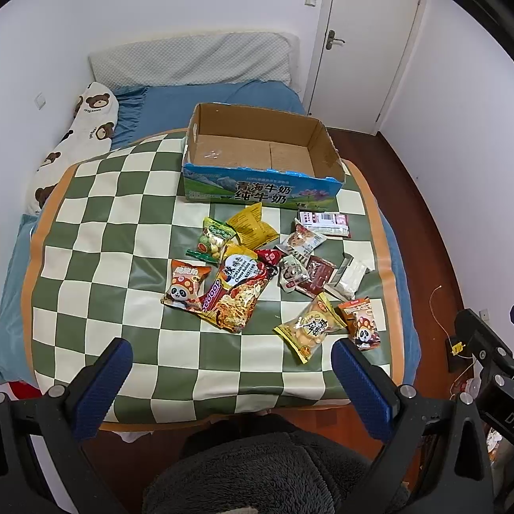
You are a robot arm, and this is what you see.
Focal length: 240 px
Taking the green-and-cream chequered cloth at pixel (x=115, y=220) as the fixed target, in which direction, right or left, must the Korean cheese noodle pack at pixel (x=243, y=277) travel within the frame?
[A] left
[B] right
A
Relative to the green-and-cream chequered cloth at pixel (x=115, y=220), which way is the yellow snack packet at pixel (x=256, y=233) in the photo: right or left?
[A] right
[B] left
A
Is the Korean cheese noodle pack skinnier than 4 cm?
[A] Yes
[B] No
B
